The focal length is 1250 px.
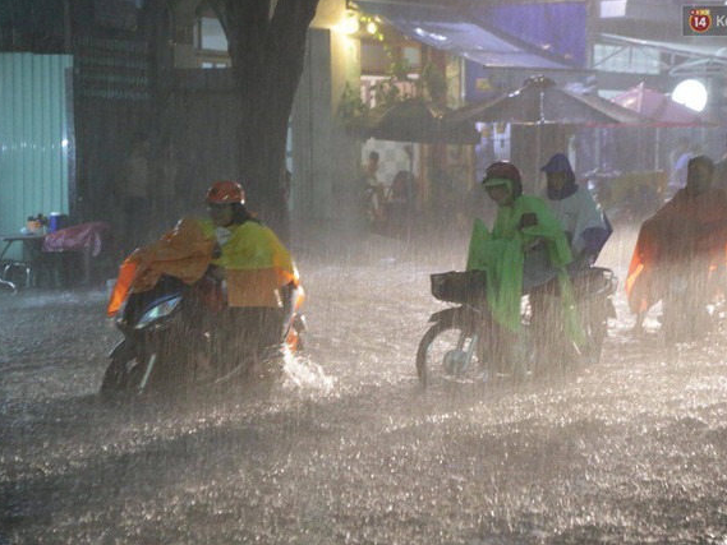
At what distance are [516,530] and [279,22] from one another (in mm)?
10107

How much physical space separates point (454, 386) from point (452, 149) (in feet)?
60.9

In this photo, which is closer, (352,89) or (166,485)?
(166,485)

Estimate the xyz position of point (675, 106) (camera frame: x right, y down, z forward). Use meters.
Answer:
(6.37, -3.40, 25.52)

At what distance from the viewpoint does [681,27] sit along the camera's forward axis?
113ft

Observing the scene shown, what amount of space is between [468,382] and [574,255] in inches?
51.1

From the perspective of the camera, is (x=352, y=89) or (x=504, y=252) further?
(x=352, y=89)

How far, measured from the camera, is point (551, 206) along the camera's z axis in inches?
368

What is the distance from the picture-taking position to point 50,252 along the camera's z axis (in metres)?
16.0

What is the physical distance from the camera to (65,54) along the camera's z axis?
676 inches

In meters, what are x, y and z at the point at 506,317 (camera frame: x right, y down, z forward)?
(0.96, 0.30, 8.34)

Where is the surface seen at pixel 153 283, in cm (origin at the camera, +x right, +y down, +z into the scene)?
(-135, 7, 806)

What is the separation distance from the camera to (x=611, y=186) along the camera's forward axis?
2498 centimetres

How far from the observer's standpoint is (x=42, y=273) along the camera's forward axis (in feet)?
53.1

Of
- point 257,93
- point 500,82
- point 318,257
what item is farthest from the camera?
point 500,82

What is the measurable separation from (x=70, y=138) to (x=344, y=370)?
351 inches

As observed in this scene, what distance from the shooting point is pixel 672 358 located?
9886 mm

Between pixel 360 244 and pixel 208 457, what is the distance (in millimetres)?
14695

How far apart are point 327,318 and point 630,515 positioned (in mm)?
7520

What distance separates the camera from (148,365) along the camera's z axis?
26.2 ft

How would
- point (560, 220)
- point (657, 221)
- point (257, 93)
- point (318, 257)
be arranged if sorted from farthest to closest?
point (318, 257) → point (257, 93) → point (657, 221) → point (560, 220)

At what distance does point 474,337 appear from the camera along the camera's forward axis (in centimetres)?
852

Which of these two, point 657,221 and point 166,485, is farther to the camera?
point 657,221
